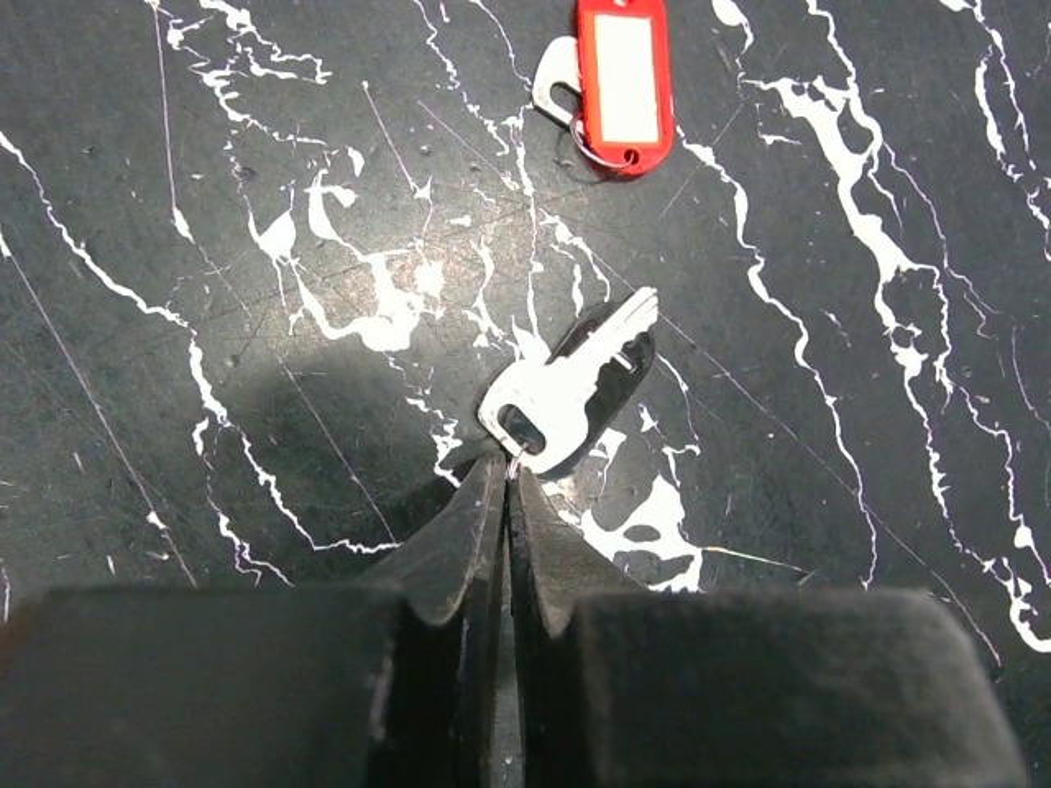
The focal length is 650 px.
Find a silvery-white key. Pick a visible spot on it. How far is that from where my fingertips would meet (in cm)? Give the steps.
Where the fingertips would meet: pixel (505, 480), depth ≈ 14.9 cm
Silvery-white key: pixel (552, 393), depth ≈ 15.0 cm
Ahead = object depth − fingertip depth = 15.0 − 14.9 = 0.1 cm
Right of the fingertips ≈ 1.1 cm
Down from the fingertips ≈ -2.0 cm
Distance = √(ahead² + right² + down²) = √(0.1² + 1.1² + (-2.0)²) = 2.3 cm
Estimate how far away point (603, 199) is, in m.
0.157
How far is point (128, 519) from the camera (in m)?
0.135
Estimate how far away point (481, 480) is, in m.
0.132
